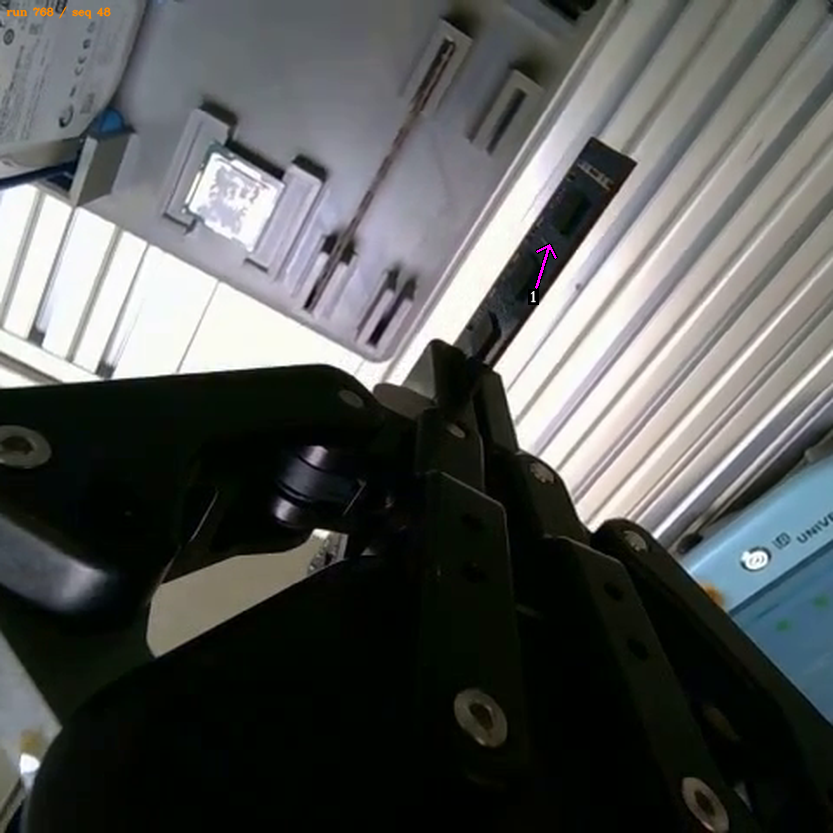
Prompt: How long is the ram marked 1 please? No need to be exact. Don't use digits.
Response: Five centimetres.

